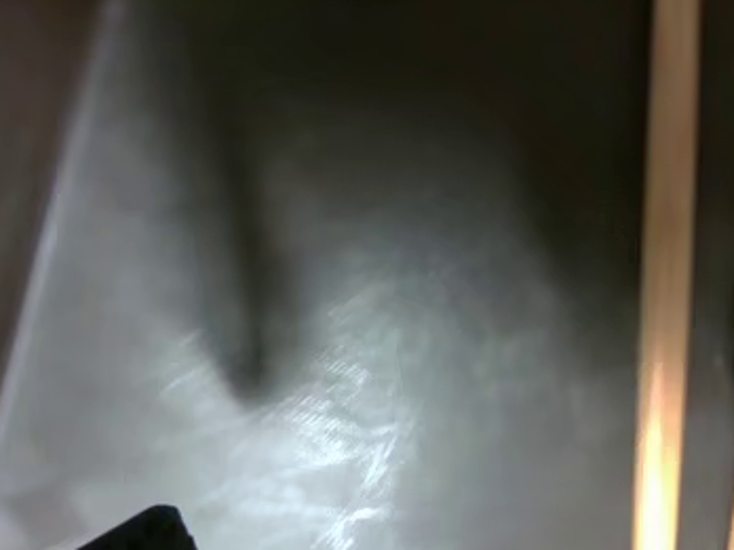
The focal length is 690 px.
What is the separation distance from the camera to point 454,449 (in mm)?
116

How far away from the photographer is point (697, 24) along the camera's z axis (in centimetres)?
8.8

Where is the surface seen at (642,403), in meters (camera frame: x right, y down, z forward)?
(0.045, 0.021, 0.107)

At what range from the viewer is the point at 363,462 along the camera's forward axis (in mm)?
118

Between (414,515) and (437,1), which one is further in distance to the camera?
(414,515)

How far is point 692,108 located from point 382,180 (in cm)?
4.5

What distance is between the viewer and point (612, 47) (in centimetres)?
9.0

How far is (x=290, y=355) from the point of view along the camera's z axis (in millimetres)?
112

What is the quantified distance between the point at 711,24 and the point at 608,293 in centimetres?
4.1

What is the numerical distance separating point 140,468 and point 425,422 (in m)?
0.050

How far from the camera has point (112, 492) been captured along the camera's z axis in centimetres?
12.5

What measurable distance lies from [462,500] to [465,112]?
67 mm

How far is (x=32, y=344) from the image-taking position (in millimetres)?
116

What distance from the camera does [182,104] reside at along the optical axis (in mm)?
100

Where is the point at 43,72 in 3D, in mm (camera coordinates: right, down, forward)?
(-42, -27, 99)

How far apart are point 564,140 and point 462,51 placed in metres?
0.019

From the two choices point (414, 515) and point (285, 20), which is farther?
point (414, 515)

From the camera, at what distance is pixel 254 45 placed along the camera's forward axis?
96mm

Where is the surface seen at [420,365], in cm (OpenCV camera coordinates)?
(0.9, 1.5, 11.0)
